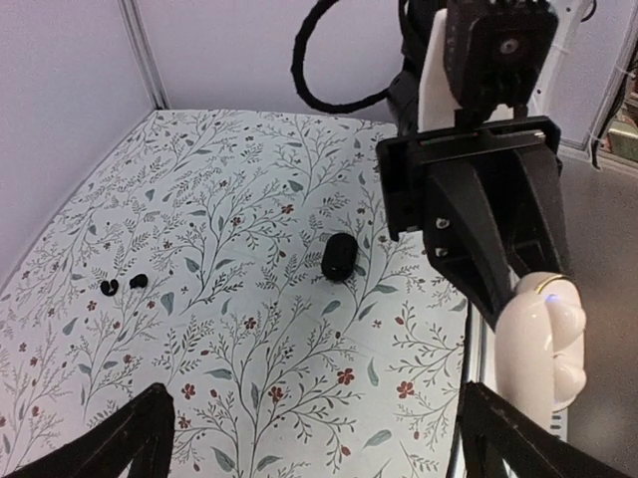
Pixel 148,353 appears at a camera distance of 35.1 centimeters.
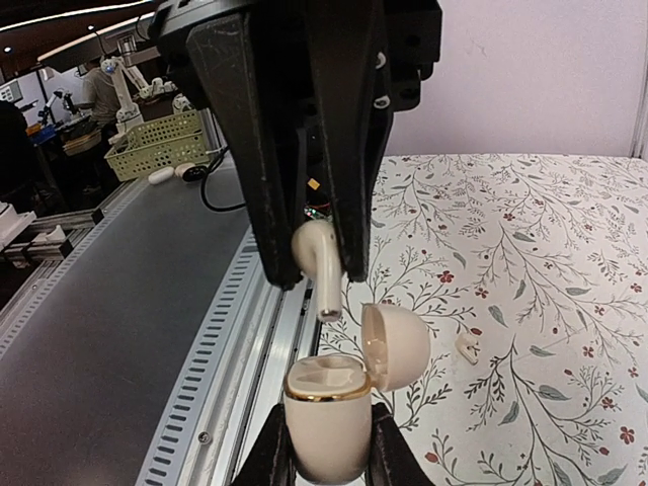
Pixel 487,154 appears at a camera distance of 61.9 centimeters.
